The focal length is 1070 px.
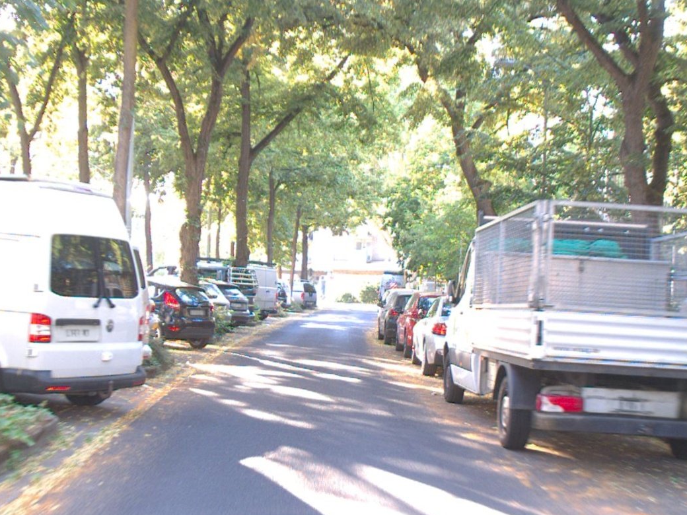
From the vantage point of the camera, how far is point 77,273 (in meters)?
11.3

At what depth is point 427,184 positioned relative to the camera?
7265 centimetres

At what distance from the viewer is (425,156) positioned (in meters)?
69.5

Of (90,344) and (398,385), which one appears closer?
(90,344)

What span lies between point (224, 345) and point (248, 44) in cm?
962

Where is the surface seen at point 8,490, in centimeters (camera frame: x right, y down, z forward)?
(-240, 159, 752)

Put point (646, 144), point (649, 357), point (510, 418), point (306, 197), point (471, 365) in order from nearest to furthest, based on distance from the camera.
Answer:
point (649, 357), point (510, 418), point (471, 365), point (646, 144), point (306, 197)

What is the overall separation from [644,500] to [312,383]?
29.2ft

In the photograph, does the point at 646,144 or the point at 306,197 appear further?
the point at 306,197

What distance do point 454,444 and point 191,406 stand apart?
12.5 ft

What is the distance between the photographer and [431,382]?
1780 cm

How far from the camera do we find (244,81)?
115 ft

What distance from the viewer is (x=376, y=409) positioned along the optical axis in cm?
1355

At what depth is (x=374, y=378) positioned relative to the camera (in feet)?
58.9

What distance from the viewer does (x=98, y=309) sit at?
447 inches

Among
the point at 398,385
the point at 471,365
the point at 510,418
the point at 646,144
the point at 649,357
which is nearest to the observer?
the point at 649,357

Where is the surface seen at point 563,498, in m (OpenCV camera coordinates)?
(1.66, 1.73, 8.13)

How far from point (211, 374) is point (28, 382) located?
693cm

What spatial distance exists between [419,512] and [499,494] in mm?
1071

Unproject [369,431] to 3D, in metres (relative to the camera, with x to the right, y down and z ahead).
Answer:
(0.27, 1.73, 11.13)

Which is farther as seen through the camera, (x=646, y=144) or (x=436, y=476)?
(x=646, y=144)

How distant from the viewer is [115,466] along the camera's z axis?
8.62m

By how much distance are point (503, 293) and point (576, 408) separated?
2.01 meters
